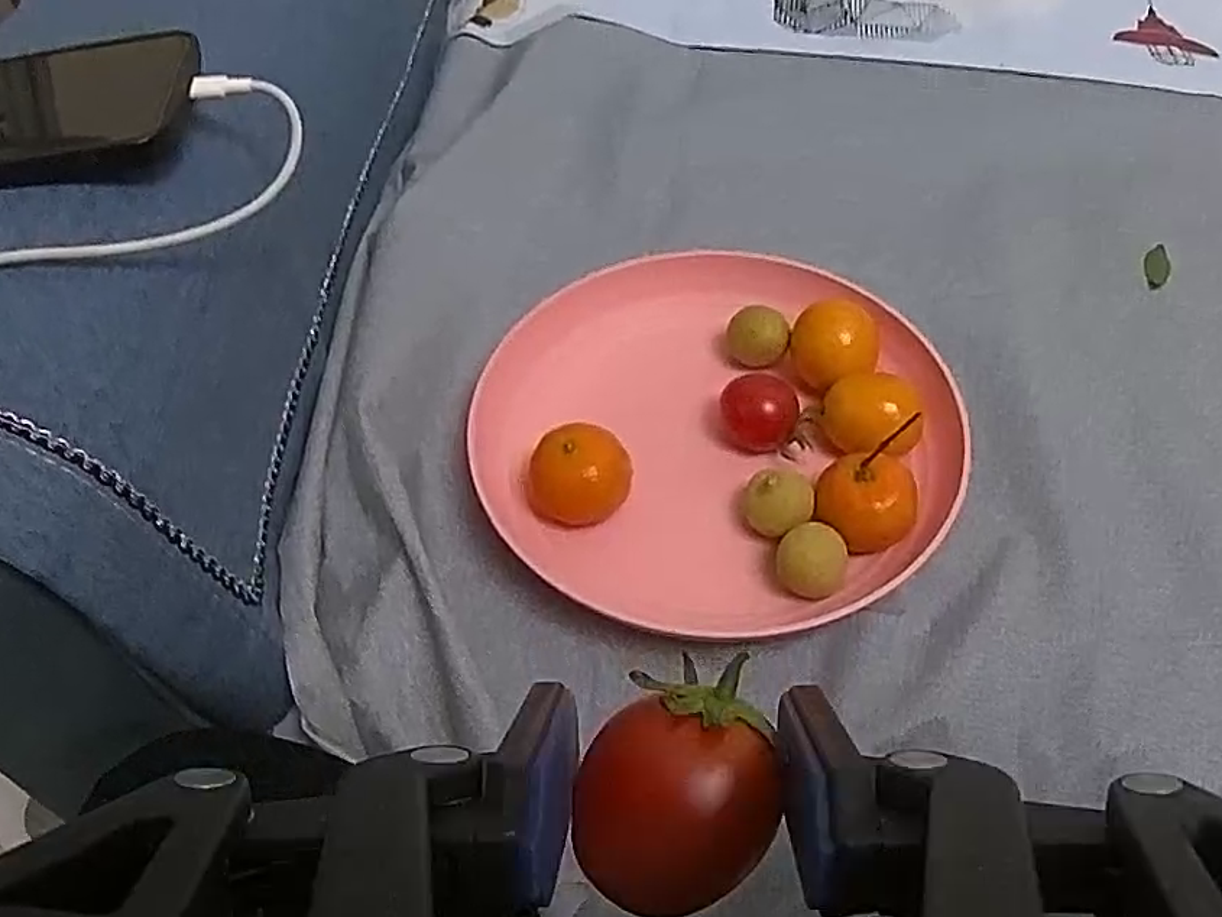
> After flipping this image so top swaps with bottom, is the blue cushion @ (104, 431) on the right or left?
Left
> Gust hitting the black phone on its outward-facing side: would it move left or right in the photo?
Right
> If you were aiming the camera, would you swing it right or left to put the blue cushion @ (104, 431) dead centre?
Left
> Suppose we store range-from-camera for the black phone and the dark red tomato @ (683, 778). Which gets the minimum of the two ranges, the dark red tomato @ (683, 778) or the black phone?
The dark red tomato
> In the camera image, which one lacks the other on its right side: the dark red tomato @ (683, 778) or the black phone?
The dark red tomato
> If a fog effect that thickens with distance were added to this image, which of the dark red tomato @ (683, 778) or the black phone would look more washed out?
The black phone
